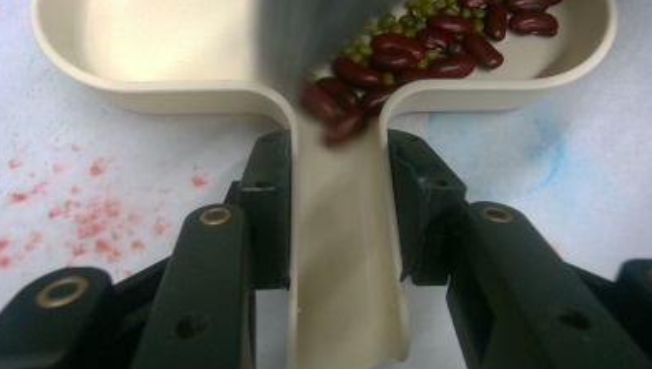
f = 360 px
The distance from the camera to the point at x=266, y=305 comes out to 91 mm.
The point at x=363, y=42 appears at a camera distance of 110 mm.
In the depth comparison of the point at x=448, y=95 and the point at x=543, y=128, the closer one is the point at x=448, y=95.
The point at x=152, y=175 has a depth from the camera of 111 mm.
